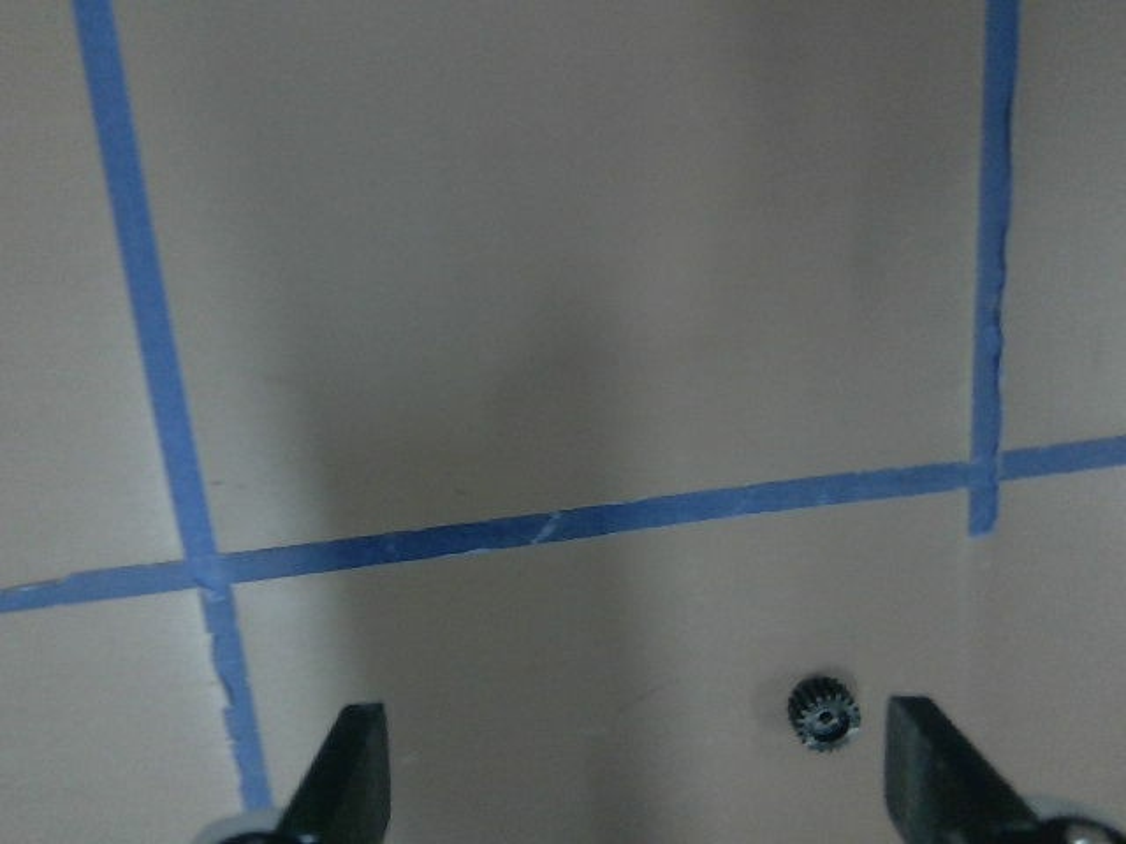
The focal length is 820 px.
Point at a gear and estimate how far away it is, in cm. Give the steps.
Pixel: (822, 707)
Endpoints: (803, 680), (841, 744)
Apparent size = √((841 - 803)² + (744 - 680)²) = 74 px
Real size ≈ 2.6 cm
Distance from the camera = focal length · real size / apparent size = 820 · 2.6 / 74 = 28.8 cm
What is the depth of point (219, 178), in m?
0.23
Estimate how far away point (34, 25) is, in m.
0.21
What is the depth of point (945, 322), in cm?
24.8
